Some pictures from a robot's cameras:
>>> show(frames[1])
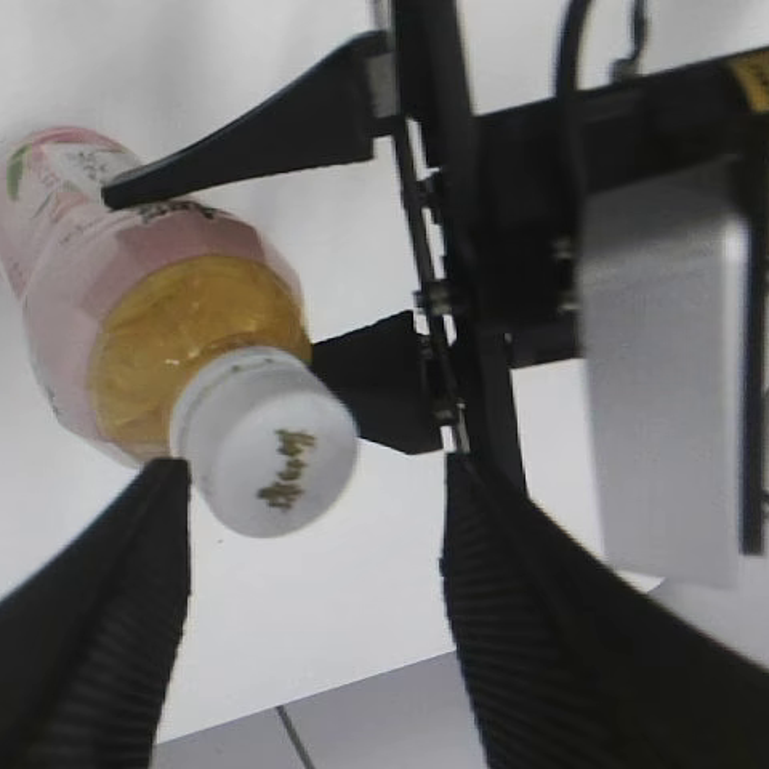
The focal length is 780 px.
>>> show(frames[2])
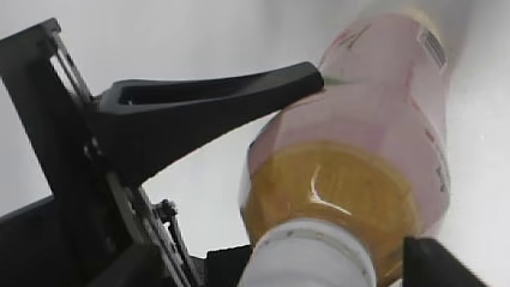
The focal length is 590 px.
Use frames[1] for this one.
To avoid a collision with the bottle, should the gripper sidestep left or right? right
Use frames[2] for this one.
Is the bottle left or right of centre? right
